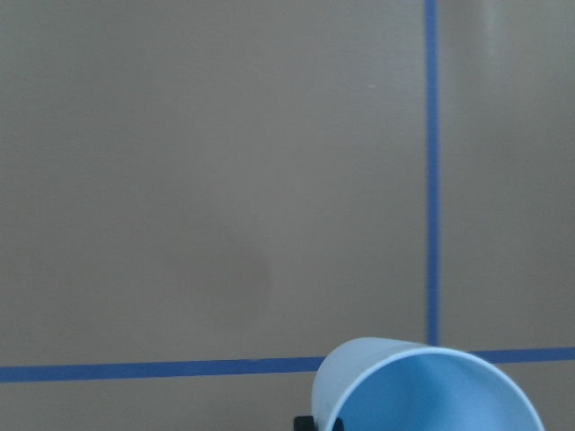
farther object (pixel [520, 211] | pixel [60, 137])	pixel [520, 211]
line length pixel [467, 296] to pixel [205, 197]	21.5 centimeters
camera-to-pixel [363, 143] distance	32.1 centimeters
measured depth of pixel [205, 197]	29.8 centimeters
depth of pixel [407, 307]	31.7 centimeters
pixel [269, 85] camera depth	31.2 centimeters
